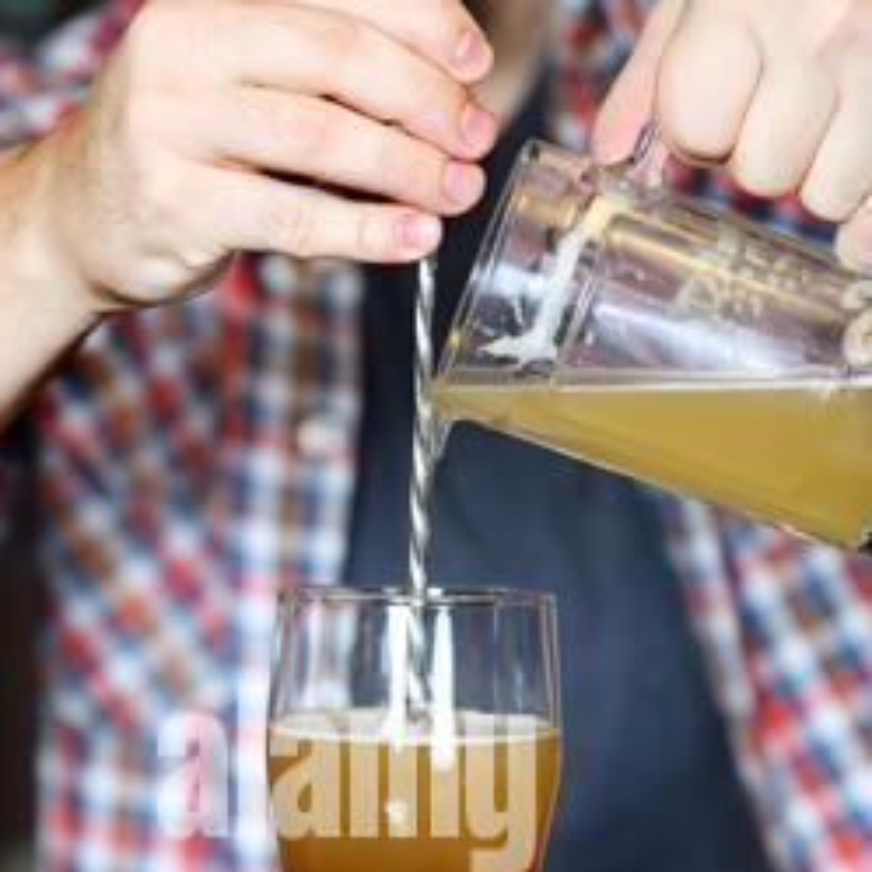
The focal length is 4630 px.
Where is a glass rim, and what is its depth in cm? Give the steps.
Position in the image: (411, 600)
Edge pixels: (278, 597), (555, 600)
Apparent size = sqrt((555 - 278)^2 + (600 - 597)^2) = 277 px
Actual size ≈ 7.7 cm
Depth = focal length * actual size / apparent size = 4630 * 7.7 / 277 = 128.7 cm
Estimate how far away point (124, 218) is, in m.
1.441
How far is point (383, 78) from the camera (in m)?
1.351
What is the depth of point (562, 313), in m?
1.345
